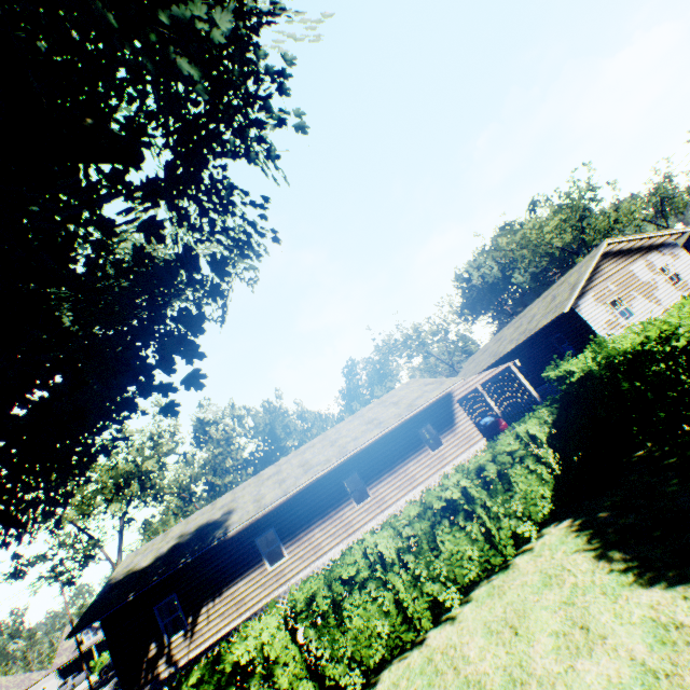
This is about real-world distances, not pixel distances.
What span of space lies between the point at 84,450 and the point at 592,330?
79.6 feet

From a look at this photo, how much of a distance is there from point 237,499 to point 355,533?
7.09 m

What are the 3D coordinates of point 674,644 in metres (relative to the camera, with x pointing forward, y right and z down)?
(4.23, 4.04, 3.67)

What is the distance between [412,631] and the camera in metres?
7.58

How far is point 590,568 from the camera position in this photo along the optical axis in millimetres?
6367

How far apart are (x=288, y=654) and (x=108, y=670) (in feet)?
161

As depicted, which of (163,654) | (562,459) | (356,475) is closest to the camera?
(562,459)

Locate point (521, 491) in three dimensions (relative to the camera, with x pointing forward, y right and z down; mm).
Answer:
(8789, 4491, 3722)

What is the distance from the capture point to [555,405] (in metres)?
9.54

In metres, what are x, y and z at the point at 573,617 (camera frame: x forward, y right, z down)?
(5.58, 3.69, 4.40)

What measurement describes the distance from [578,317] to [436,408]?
397 inches

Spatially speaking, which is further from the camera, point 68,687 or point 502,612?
point 68,687

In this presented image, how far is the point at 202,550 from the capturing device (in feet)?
50.9

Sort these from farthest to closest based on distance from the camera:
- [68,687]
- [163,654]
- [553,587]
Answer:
[68,687] > [163,654] > [553,587]

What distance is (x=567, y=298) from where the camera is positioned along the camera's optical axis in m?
20.6

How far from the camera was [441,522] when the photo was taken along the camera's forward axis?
8602 millimetres

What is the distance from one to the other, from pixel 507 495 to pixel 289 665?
6.35 metres

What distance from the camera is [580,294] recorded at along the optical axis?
2095 cm

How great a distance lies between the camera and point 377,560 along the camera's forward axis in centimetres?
788

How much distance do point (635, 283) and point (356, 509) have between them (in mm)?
21870

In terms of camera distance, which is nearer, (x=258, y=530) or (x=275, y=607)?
(x=275, y=607)

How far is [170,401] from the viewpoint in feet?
31.0

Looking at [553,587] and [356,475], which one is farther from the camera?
[356,475]
